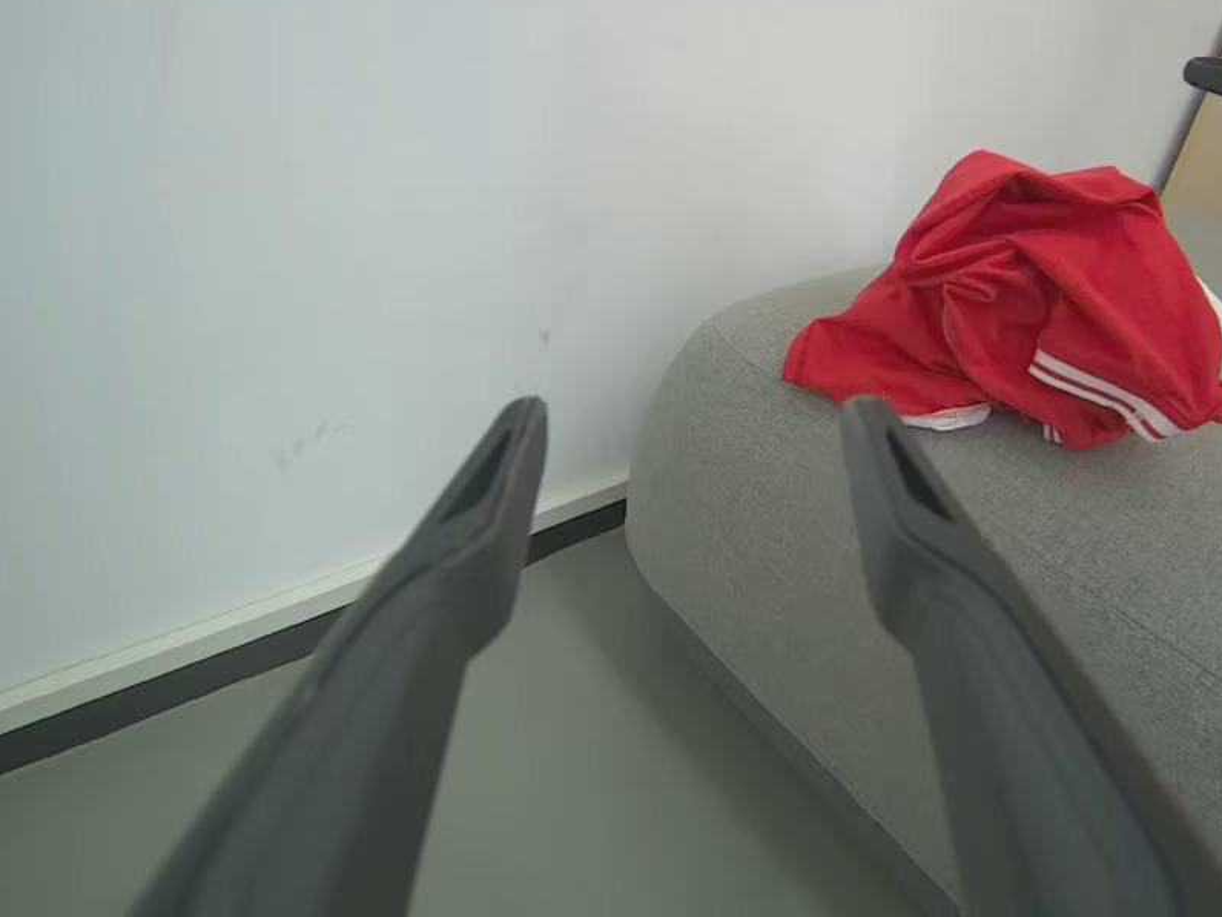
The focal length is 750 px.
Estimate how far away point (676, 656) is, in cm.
68.5
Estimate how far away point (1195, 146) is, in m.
1.232
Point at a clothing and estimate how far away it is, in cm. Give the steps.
Location: (1037, 312)
Opposite edges: (1005, 406), (1046, 175)
Apparent span = √((1046 − 1005)² + (406 − 175)²) = 235 px
Actual span ≈ 12.8 cm
Distance = focal length × actual span ÷ apparent span = 750 × 12.8 ÷ 235 = 40.9 cm
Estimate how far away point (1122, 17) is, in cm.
100.2
